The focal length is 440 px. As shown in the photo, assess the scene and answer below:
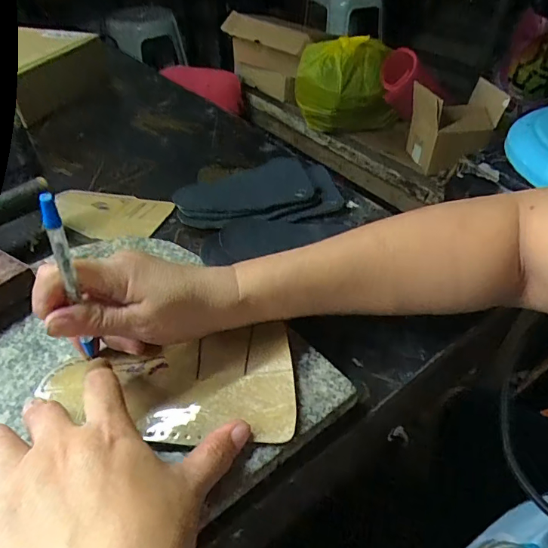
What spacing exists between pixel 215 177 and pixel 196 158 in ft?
0.228

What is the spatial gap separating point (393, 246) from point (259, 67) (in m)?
1.251

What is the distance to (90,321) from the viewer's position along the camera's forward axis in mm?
258

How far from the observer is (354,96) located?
107.6cm

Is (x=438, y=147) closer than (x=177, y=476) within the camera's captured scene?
No

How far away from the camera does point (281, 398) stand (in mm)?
279

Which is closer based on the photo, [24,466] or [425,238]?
[24,466]

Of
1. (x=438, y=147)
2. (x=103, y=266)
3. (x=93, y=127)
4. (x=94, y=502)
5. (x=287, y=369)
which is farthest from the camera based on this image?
(x=438, y=147)

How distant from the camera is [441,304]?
12.12 inches

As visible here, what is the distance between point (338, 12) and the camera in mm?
2095

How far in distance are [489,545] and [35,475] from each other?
0.290 m

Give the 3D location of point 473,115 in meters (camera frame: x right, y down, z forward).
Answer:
(0.435, -0.346, 0.962)

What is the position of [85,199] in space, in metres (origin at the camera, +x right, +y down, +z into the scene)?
(-0.210, -0.083, 0.493)

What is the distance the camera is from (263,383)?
11.37 inches

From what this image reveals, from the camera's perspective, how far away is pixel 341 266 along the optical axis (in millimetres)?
296

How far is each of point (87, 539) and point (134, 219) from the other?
34.8 centimetres

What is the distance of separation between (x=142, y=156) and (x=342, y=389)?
42.0cm

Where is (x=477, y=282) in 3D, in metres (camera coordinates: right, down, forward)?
(0.137, 0.006, 0.298)

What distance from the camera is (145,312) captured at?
265 millimetres

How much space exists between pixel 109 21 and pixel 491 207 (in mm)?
2183

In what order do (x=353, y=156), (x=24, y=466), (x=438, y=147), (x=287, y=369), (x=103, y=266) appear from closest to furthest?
(x=24, y=466), (x=103, y=266), (x=287, y=369), (x=438, y=147), (x=353, y=156)

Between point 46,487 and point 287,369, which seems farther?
point 287,369

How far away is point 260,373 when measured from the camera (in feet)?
0.965
